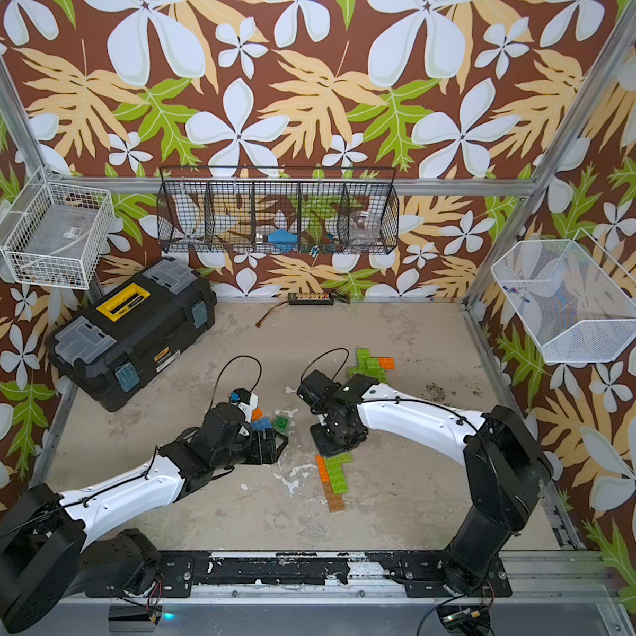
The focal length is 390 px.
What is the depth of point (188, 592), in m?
0.740
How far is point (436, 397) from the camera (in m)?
1.017
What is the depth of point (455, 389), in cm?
103.2
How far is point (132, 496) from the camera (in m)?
0.516
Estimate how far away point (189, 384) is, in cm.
103.7
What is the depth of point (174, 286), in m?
1.017
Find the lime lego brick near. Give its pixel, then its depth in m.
(337, 475), 0.869 m
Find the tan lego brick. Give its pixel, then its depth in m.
(336, 505), 0.842 m
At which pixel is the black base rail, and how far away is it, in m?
(416, 574), 0.755 m
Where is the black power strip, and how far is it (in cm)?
(294, 298), 123.1 cm
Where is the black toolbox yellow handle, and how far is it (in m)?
(118, 342), 0.895 m
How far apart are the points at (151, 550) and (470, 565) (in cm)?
53.1
